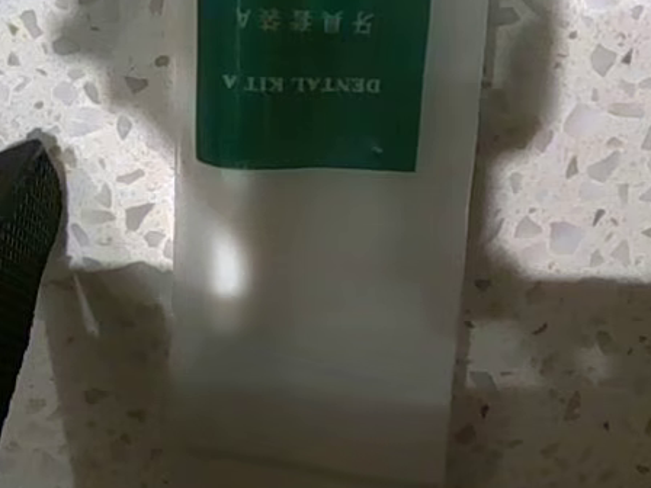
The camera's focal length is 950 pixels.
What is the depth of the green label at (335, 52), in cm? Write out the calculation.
Actual size ≈ 2.7 cm
Edge pixels: (197, 46), (425, 57)
Apparent size = sqrt((425 - 197)^2 + (57 - 46)^2) = 228 px
Depth = focal length * actual size / apparent size = 950 * 2.7 / 228 = 11.2 cm
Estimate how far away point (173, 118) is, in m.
0.128
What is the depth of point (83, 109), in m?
0.128
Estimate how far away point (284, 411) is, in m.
0.135
